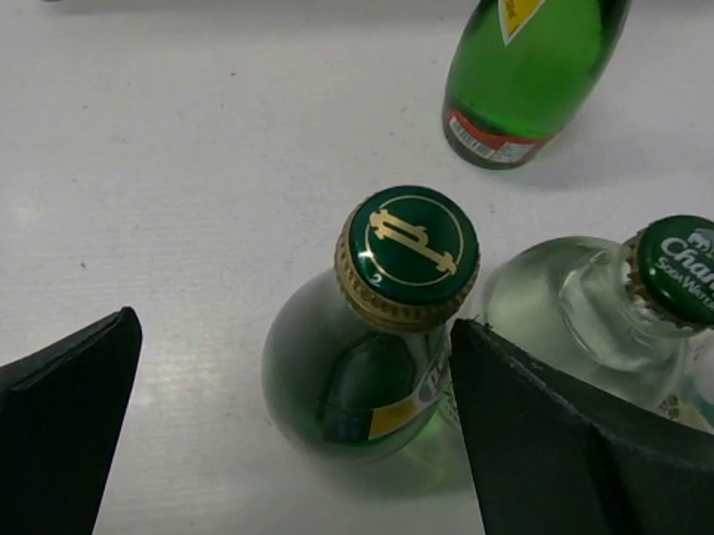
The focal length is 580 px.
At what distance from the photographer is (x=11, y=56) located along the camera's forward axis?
0.327m

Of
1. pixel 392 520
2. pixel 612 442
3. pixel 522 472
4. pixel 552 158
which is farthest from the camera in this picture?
pixel 552 158

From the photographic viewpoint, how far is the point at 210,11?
13.95 inches

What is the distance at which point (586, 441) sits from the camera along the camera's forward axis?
0.078m

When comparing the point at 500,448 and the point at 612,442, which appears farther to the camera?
the point at 500,448

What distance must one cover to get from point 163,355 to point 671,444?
24.3 centimetres

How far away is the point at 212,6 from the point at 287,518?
30.0 centimetres

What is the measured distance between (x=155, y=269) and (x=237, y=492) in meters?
0.117

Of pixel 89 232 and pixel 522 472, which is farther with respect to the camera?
pixel 89 232

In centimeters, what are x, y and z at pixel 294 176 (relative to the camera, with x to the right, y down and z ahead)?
(-3.5, -5.1, 32.0)

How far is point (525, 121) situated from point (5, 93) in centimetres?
28.8

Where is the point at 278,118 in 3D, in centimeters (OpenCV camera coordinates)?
(-4.6, -8.6, 33.2)

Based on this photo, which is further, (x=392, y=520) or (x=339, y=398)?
(x=392, y=520)

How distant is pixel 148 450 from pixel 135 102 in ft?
0.635

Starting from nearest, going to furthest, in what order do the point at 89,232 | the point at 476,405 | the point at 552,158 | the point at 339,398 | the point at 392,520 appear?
the point at 476,405
the point at 339,398
the point at 392,520
the point at 89,232
the point at 552,158

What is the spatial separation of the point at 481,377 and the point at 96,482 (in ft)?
0.281

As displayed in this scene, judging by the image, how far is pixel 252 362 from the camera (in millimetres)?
281

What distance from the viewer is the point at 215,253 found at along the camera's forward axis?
11.74 inches

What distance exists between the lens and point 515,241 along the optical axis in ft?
1.055

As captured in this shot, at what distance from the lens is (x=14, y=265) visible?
0.283 m

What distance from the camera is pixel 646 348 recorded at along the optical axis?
0.515 feet

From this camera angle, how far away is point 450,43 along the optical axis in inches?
14.40

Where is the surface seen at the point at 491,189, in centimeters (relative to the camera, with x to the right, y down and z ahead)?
(7.5, -4.4, 33.1)
